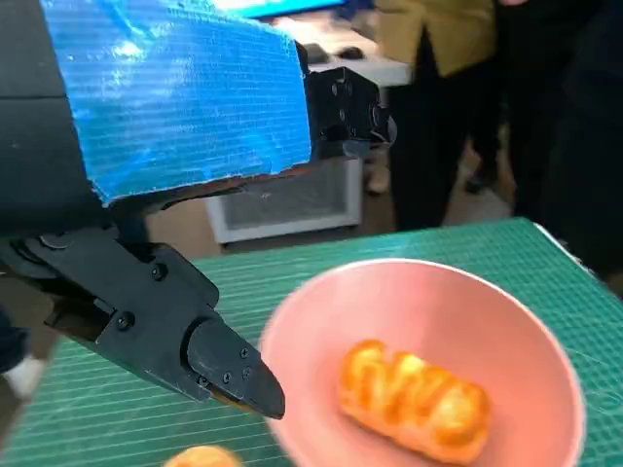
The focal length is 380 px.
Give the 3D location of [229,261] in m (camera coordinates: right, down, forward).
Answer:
(-0.105, 0.033, 0.497)

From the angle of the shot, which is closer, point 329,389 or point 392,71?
point 329,389

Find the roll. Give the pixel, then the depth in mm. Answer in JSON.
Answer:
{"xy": [414, 400], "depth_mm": 264}

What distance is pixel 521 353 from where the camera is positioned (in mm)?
270

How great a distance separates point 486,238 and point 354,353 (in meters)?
0.298

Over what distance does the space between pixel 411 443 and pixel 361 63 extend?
102.5cm

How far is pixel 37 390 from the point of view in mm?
353

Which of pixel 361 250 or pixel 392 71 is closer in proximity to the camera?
pixel 361 250

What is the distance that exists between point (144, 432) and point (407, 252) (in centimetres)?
34.5

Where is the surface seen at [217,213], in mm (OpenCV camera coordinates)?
(-374, -91, 1543)

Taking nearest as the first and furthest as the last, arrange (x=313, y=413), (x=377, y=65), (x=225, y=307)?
(x=313, y=413) → (x=225, y=307) → (x=377, y=65)

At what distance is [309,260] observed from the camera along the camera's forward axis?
48.9cm

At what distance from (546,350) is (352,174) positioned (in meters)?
1.317

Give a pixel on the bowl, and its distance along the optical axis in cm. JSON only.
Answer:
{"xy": [486, 311], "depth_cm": 29.7}

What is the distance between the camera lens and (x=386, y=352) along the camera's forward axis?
29.5 centimetres

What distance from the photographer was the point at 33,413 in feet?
1.095

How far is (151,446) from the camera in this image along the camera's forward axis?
0.306 metres

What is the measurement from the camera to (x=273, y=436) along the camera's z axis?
0.308 metres

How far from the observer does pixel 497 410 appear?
270 millimetres
